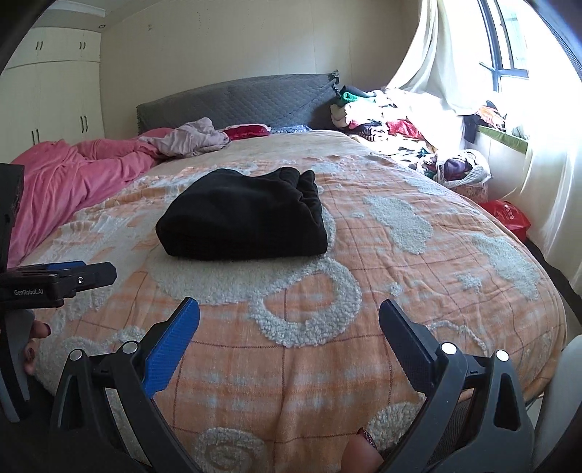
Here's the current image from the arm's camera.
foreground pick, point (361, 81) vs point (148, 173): point (148, 173)
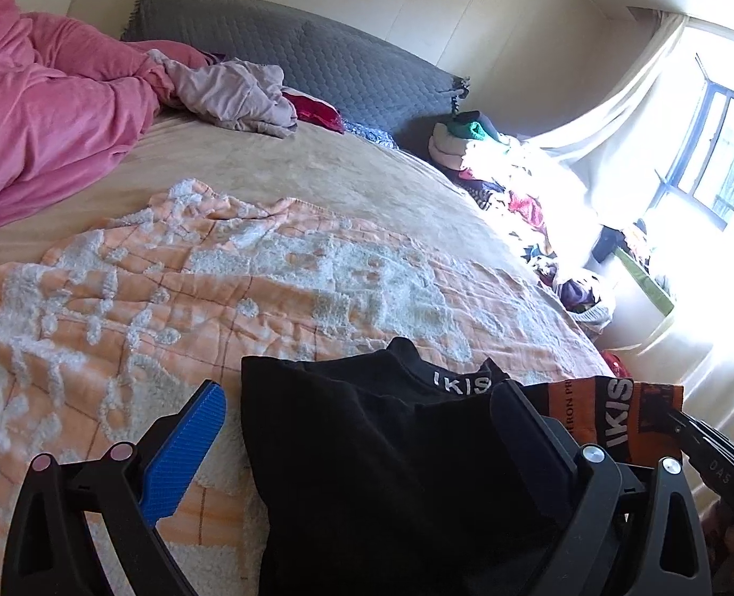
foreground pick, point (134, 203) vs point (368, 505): point (368, 505)
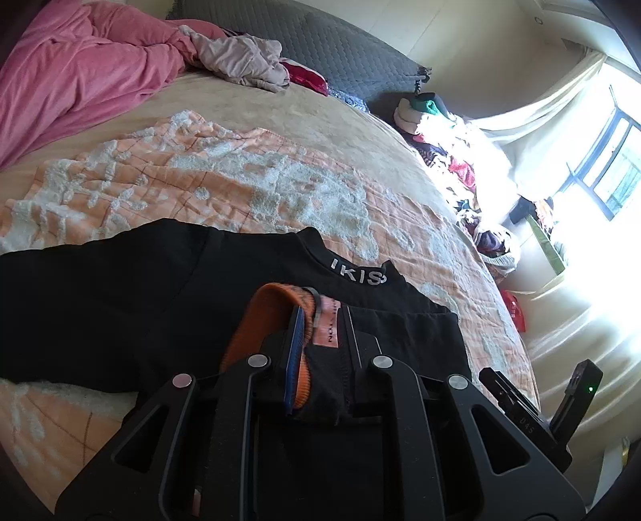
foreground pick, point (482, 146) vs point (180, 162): point (180, 162)
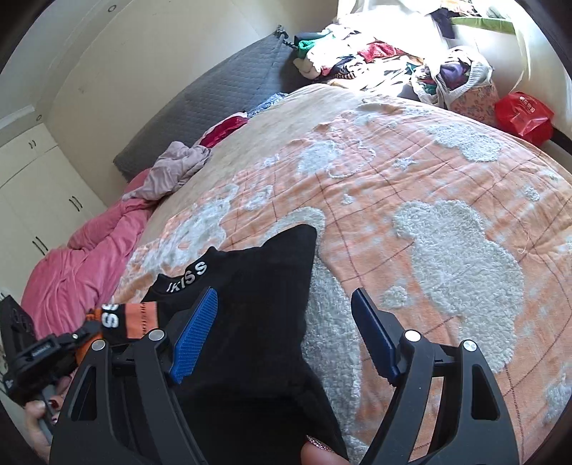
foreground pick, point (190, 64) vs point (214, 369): point (214, 369)
